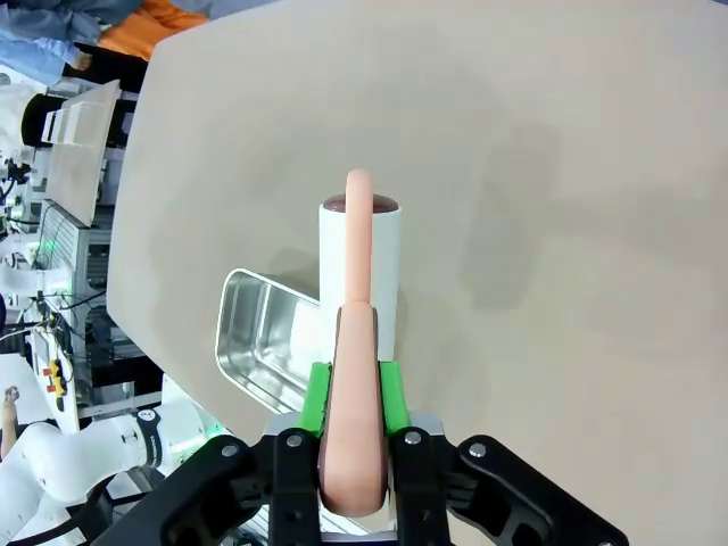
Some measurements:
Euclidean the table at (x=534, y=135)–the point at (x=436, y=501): 0.294 m
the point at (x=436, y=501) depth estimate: 0.090 m
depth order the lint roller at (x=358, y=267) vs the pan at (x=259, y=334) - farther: the pan
